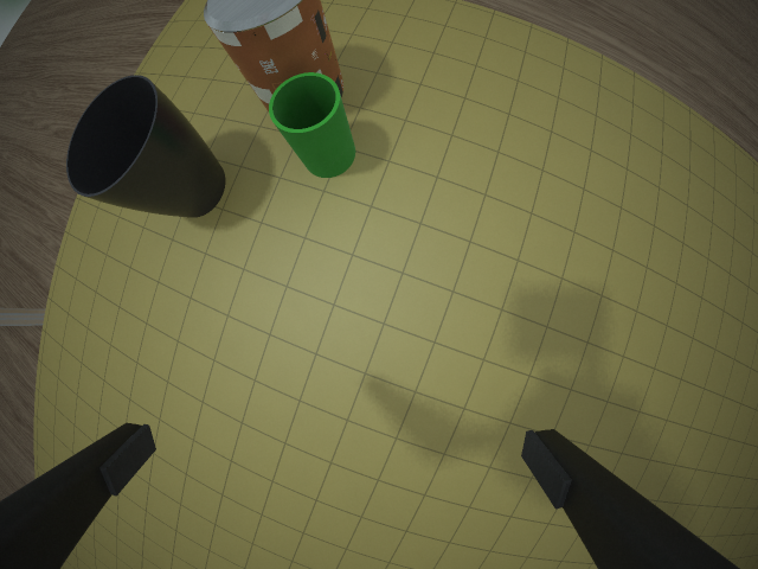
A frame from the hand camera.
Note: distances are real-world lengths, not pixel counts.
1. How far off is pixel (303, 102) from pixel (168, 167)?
about 10 centimeters
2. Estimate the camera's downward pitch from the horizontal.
about 85°
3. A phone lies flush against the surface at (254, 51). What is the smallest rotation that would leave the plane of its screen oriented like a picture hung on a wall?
about 0°
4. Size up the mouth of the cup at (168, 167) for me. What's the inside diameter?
about 8 centimeters
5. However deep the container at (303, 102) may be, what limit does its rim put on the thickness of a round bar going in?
about 4 centimeters
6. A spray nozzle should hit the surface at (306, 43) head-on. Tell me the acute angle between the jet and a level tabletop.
about 0°
